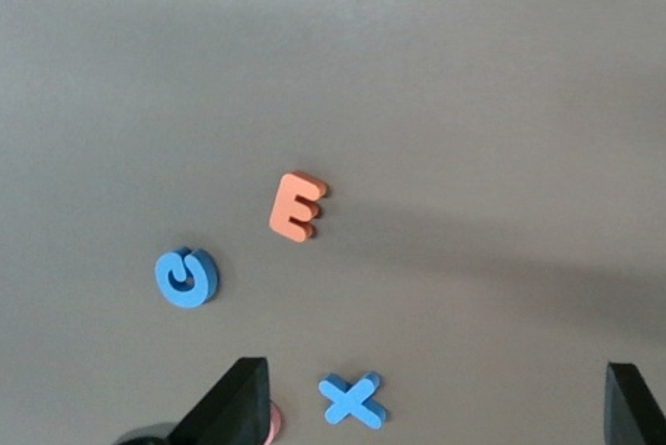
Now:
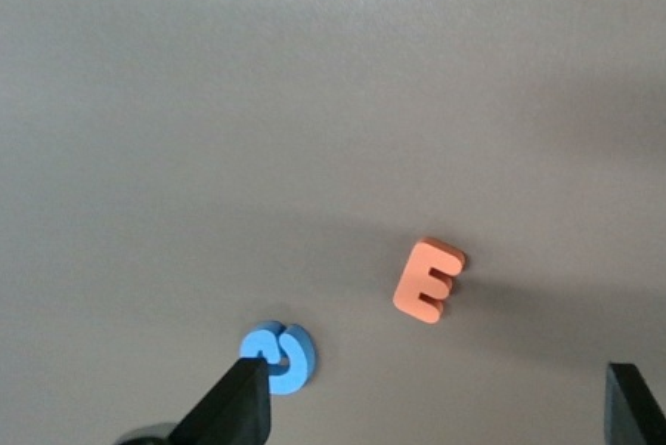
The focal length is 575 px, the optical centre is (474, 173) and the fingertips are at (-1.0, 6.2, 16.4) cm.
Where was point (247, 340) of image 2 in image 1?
[159, 262]
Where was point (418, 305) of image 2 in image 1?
[289, 227]
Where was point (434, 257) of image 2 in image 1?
[298, 186]
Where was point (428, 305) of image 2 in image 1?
[297, 226]
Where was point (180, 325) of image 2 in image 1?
[109, 254]
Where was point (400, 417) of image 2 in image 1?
[286, 325]
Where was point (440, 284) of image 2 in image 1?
[305, 208]
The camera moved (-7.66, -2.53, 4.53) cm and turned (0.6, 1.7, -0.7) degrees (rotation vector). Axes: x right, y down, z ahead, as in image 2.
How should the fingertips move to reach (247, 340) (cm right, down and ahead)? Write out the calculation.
Match in image 1: (159, 262)
Lens distortion: small
With the camera's turn undone = (159, 262) rotated by (-0.6, -1.7, 0.7) degrees = (135, 266)
Shift in x = 135 - 247 = -112 px
Pixels from centre = 135 - 474 = -339 px
Depth = (focal length * move right - pixels from centre * move ahead) / shift = (575 * (-7.66) - (-339) * 4.53) / (-112) = (-4404.5 - (-1535.67)) / (-112) = -2868.83 / (-112) = 25.6 cm
Right of the camera ~ -10.2 cm
Down from the camera ~ 7.5 cm
From the fingertips = (right, down, depth) - fingertips = (-10.2, 7.5, 25.6) - (-1.0, 6.2, 16.4) = (-9.2, 1.3, 9.2) cm
Between the fingers? no
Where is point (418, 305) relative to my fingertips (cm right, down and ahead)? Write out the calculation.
Match in image 1: (289, 227)
Lens distortion: small
With the camera's turn undone = (289, 227) rotated by (-0.6, -1.7, 0.7) degrees = (269, 231)
Shift in x = 269 - 418 = -149 px
Pixels from centre = 269 - 474 = -205 px
Depth = (focal length * move right - pixels from centre * move ahead) / shift = (575 * (-7.66) - (-205) * 4.53) / (-149) = (-4404.5 - (-928.65)) / (-149) = -3475.85 / (-149) = 23.3 cm
Right of the camera = (x - centre x) * depth / focal length = (418 - 474) * 23.3 / 575 = -2.3 cm
Down from the camera = (y - centre y) * depth / focal length = (305 - 173) * 23.3 / 575 = 5.3 cm
From the fingertips = (right, down, depth) - fingertips = (-2.3, 5.3, 23.3) - (-1.0, 6.2, 16.4) = (-1.3, -0.9, 6.9) cm
Between the fingers? no
